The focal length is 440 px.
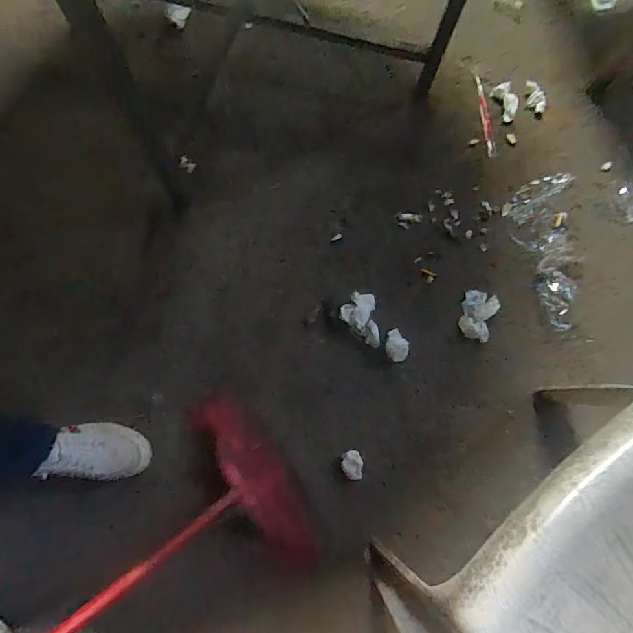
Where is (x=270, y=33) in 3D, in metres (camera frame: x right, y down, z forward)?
(-0.107, -0.662, 1.041)

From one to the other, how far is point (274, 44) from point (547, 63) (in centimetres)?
67.5

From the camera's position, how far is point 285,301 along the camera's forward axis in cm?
100.2

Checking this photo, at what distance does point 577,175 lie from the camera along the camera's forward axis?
3.477 ft

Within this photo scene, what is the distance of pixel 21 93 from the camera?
3.644ft

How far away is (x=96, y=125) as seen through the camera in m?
1.123

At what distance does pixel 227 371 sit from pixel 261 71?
0.731 meters

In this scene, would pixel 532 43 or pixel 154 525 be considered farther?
pixel 532 43

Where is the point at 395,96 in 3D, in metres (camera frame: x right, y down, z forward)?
(0.190, -0.527, 1.067)

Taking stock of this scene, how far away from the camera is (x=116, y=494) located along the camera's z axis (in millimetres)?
944

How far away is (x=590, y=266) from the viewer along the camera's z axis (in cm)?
100.5

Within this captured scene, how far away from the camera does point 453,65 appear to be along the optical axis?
1100 millimetres

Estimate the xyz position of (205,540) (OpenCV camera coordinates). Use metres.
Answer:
(-0.222, 0.448, 0.888)

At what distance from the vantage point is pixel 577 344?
96.9 centimetres

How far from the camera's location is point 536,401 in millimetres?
928

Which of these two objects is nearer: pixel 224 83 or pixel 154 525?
pixel 154 525

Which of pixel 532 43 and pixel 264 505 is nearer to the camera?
pixel 264 505

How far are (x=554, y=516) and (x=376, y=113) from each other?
36.61 inches

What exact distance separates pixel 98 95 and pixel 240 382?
0.780m

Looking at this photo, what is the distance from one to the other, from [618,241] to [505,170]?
11.85 inches

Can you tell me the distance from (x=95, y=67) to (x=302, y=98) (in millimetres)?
488
